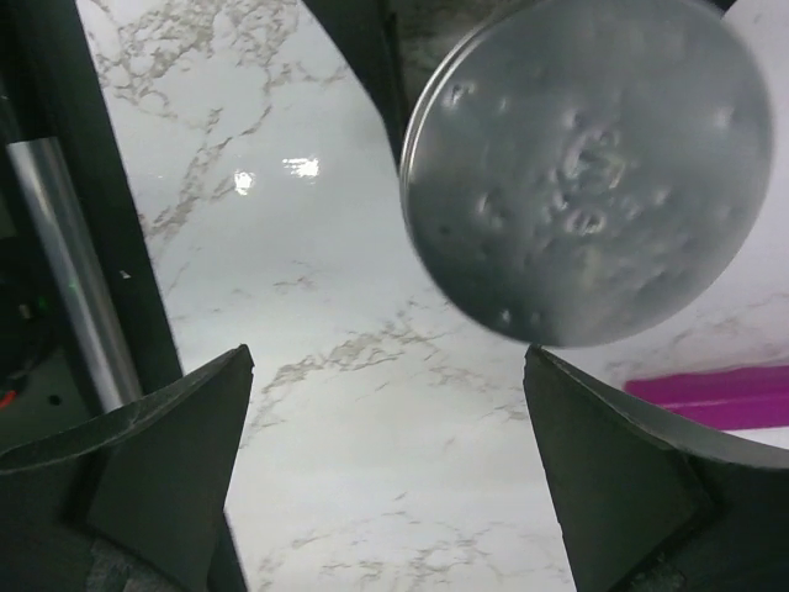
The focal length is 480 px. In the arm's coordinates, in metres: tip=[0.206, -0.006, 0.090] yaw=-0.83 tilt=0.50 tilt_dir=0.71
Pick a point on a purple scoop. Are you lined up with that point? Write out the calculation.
Purple scoop: at (744, 397)
Where the gripper would land: (384, 278)
Gap right in the image ≈ 0.159 m
Gap up in the image ≈ -0.047 m
Image right, in the arm's axes = (cos(yaw), sin(yaw)) = (cos(-0.83), sin(-0.83)) = (0.675, -0.738)
Image up, in the arm's axes = (-sin(yaw), cos(yaw)) = (0.738, 0.675)
Move = gap right * image right + gap up * image up = 0.159 * (0.675, -0.738) + (-0.047) * (0.738, 0.675) = (0.073, -0.149) m
Target = tip + move = (0.206, -0.006) + (0.073, -0.149) = (0.279, -0.155) m
Distance to move = sqrt(0.073^2 + (-0.149)^2) = 0.166 m
Lined up (within 0.02 m)? 0.166 >= 0.02, so no
